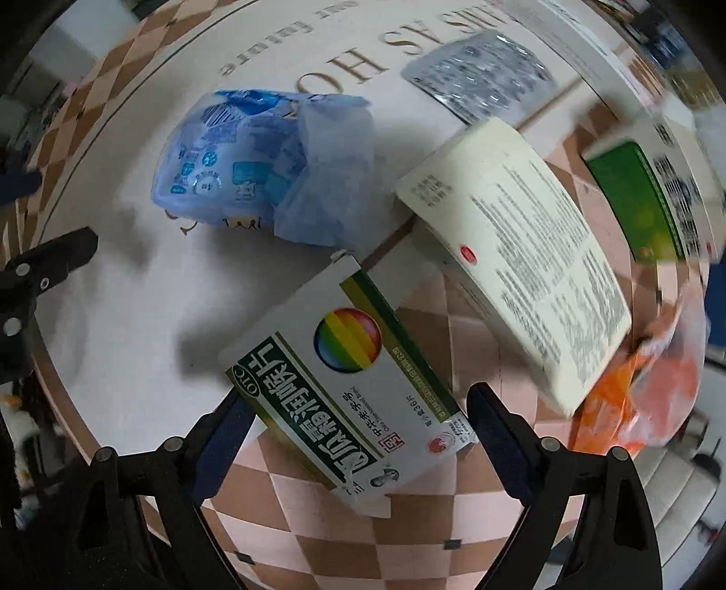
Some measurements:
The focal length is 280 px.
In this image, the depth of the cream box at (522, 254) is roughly 3.7 in.
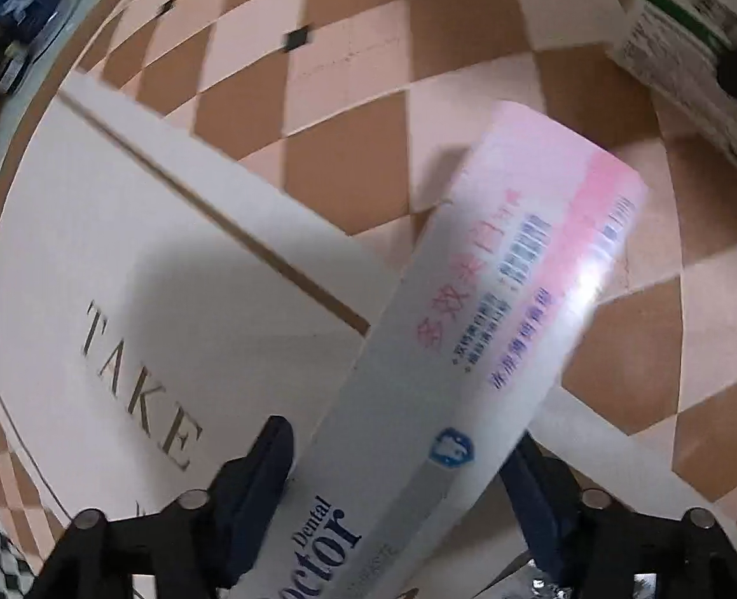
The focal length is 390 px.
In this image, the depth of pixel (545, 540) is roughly 2.4 in.
